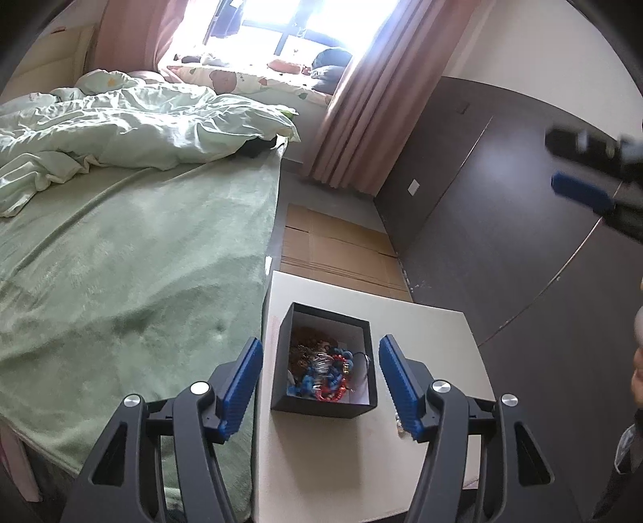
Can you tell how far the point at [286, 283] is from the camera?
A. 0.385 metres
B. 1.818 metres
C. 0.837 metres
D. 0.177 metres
A
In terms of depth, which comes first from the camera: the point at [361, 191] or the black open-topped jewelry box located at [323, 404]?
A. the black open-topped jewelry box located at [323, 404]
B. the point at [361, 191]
A
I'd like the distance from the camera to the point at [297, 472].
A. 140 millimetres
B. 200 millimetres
B
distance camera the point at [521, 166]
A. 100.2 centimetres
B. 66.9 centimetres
B
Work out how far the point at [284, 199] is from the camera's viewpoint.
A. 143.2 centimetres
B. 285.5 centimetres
A
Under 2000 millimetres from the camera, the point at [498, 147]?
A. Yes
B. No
A
